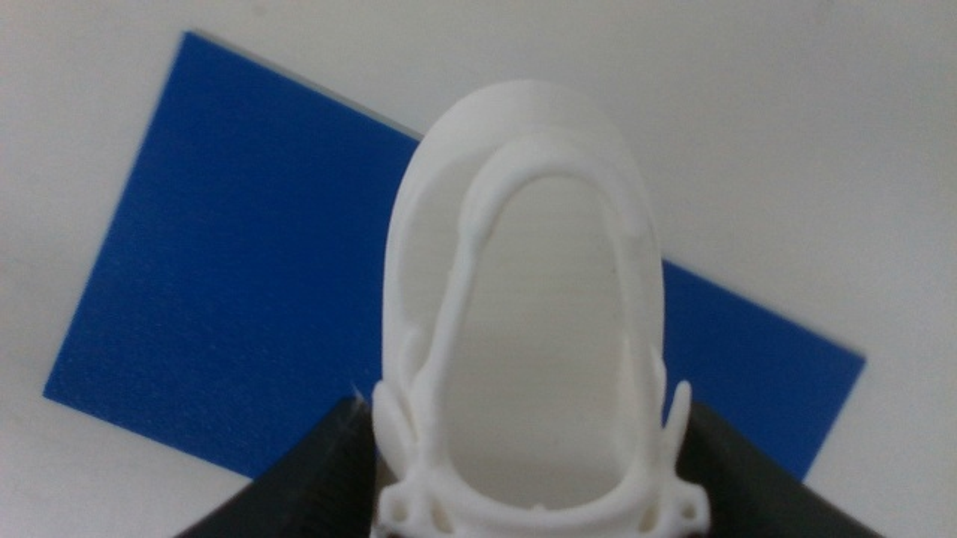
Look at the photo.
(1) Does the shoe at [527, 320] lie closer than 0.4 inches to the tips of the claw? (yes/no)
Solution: no
